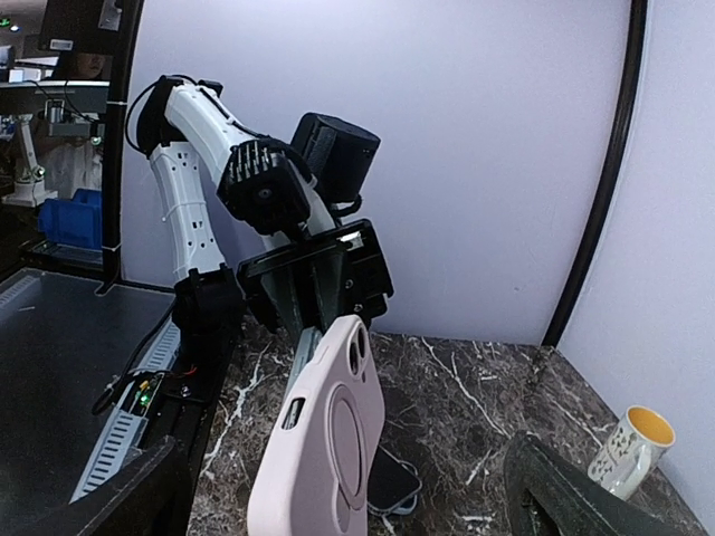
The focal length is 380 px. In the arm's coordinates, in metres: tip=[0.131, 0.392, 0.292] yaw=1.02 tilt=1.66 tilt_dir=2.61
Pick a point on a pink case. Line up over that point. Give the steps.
Pink case: at (308, 491)
Going straight down, the gripper lands at: (330, 511)
Error right in the picture ≈ -0.009 m
Error up in the picture ≈ 0.001 m
Picture right, in the arm's axes = (cos(yaw), sin(yaw)) = (cos(1.02), sin(1.02)) = (0.523, 0.852)
Picture up, in the arm's axes = (-sin(yaw), cos(yaw)) = (-0.852, 0.523)
Move = error right * picture right + error up * picture up = -0.009 * (0.523, 0.852) + 0.001 * (-0.852, 0.523) = (-0.006, -0.007) m
New position = tip + move = (0.131, 0.392) + (-0.006, -0.007) = (0.125, 0.385) m
Length of the move = sqrt((-0.006)^2 + (-0.007)^2) = 0.009 m
Already lined up (within 0.02 m)? 0.009 < 0.02, so yes
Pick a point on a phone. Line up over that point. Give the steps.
Phone: at (393, 485)
Going straight down, the gripper lands at: (330, 511)
Error right in the picture ≈ 0.106 m
Error up in the picture ≈ 0.198 m
Picture right, in the arm's axes = (cos(yaw), sin(yaw)) = (cos(1.02), sin(1.02)) = (0.523, 0.852)
Picture up, in the arm's axes = (-sin(yaw), cos(yaw)) = (-0.852, 0.523)
Move = error right * picture right + error up * picture up = 0.106 * (0.523, 0.852) + 0.198 * (-0.852, 0.523) = (-0.113, 0.194) m
New position = tip + move = (0.131, 0.392) + (-0.113, 0.194) = (0.018, 0.586) m
Length of the move = sqrt((-0.113)^2 + 0.194^2) = 0.225 m
Already lined up (within 0.02 m)? 0.225 >= 0.02, so no
